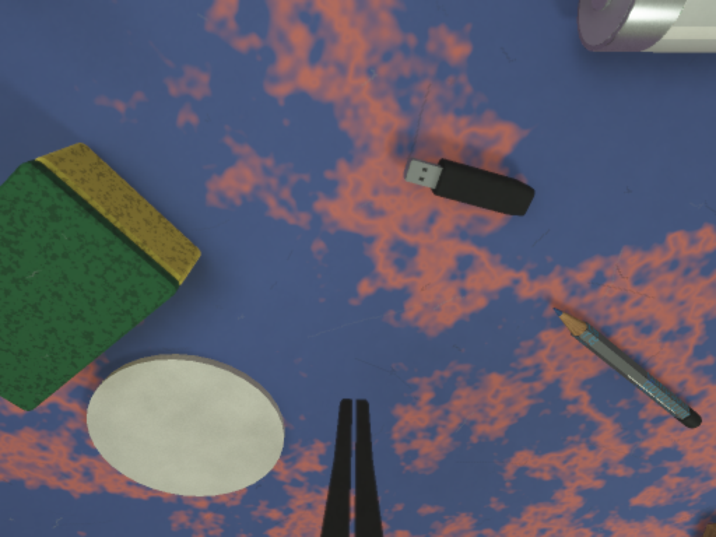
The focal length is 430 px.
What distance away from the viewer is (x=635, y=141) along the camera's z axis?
0.533 feet

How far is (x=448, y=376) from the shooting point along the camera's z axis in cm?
21.3

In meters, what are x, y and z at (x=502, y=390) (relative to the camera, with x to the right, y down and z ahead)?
(0.074, 0.063, 0.219)

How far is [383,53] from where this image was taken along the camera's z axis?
0.146m

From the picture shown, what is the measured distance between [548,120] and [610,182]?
0.038 m

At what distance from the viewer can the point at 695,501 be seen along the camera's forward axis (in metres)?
0.267

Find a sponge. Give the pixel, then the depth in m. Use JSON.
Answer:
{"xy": [76, 269], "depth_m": 0.143}

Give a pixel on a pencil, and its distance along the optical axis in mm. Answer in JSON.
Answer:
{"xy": [629, 369], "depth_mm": 204}

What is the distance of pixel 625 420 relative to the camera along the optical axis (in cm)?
23.2

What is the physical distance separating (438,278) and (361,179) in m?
0.056

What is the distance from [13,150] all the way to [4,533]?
0.244 m

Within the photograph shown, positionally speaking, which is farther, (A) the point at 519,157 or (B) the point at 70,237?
(A) the point at 519,157

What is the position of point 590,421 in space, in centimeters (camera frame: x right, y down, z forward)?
(12.6, 8.3, 23.1)

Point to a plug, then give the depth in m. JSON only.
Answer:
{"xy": [471, 185], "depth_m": 0.156}

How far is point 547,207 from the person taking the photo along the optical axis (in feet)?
0.570

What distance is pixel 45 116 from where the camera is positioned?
152 mm

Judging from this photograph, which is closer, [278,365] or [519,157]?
[519,157]

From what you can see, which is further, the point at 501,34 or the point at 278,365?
the point at 278,365

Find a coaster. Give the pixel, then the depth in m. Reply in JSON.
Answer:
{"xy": [186, 425], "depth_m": 0.217}

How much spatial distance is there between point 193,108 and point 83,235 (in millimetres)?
57

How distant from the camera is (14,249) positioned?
0.139 metres
